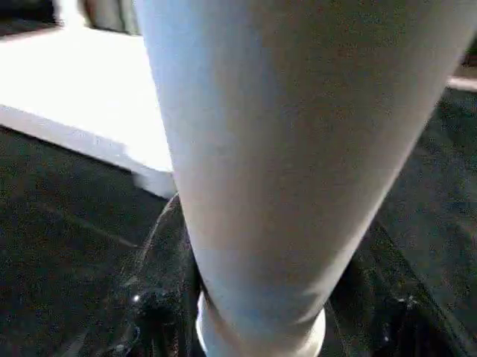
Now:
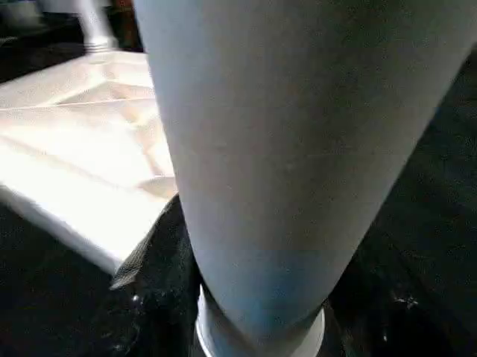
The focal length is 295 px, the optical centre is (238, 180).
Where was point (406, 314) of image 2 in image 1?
on the gripper
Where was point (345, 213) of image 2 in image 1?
on the gripper
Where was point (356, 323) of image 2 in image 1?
on the gripper
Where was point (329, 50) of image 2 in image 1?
on the gripper
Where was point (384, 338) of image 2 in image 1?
on the gripper
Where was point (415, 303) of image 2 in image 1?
on the gripper
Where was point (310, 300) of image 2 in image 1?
on the gripper
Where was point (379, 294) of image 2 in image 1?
on the gripper
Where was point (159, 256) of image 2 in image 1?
on the gripper
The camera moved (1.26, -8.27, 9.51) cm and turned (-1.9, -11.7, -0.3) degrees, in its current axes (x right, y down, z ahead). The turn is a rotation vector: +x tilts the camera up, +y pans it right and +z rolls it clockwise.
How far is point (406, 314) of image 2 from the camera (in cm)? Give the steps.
Same point in image 1: it moves with the camera, so can't triangulate
Depth by eye ≈ 6.3 cm
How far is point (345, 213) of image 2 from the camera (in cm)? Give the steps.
Same point in image 1: it moves with the camera, so can't triangulate
Depth by eye ≈ 5.5 cm
